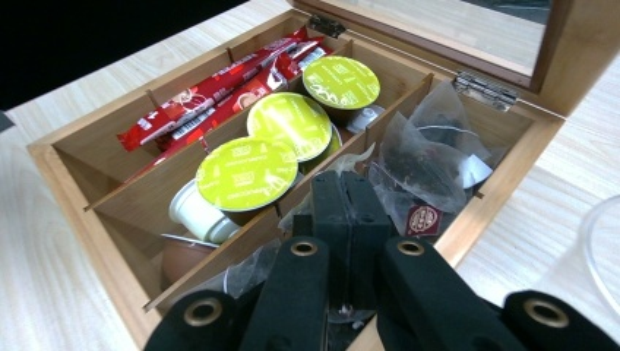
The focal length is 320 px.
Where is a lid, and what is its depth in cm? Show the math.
Pixel: (246, 173)
Opposite edges: (196, 174), (296, 174)
Size in pixels = 296 - 196 = 100 px
Physical size ≈ 5.2 cm
Distance = focal length · physical size / size in pixels = 320 · 5.2 / 100 = 16.6 cm
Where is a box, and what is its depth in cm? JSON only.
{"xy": [114, 209], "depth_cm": 17.2}
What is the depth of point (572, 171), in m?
0.245
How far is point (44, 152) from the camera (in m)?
0.192
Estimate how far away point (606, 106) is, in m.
0.288
